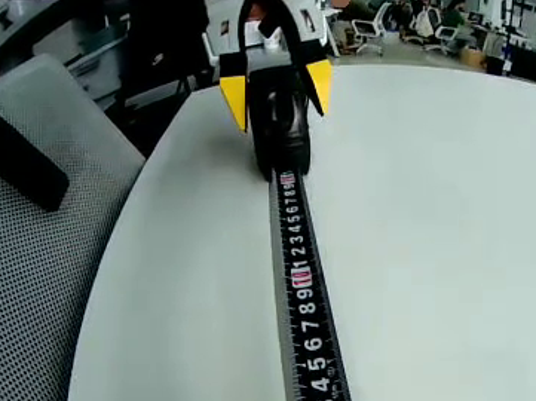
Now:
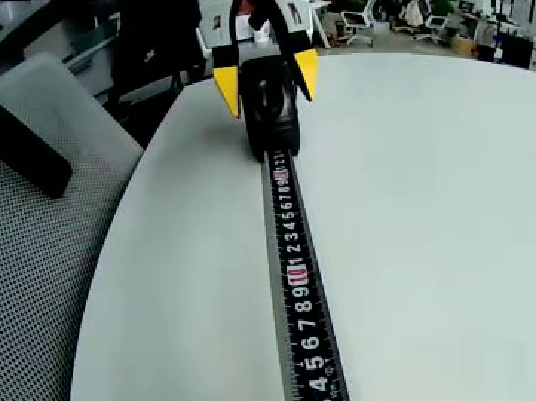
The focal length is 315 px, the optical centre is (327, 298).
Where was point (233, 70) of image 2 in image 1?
[241, 80]
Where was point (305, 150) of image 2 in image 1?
[315, 168]
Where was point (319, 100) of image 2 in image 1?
[331, 115]
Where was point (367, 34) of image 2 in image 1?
[377, 44]
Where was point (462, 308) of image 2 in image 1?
[476, 347]
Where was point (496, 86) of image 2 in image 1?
[506, 102]
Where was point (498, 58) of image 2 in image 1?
[506, 71]
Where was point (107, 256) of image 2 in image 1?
[105, 274]
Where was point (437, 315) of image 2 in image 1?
[450, 355]
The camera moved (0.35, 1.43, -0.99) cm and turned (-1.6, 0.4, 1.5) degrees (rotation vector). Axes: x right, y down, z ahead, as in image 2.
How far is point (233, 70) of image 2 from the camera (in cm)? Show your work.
Same point in image 1: (241, 80)
Lens distortion: too large to triangulate
Estimated depth: about 20.5 cm
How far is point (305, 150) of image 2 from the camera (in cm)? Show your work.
Same point in image 1: (315, 168)
Lens distortion: too large to triangulate
Estimated depth: about 26.1 cm
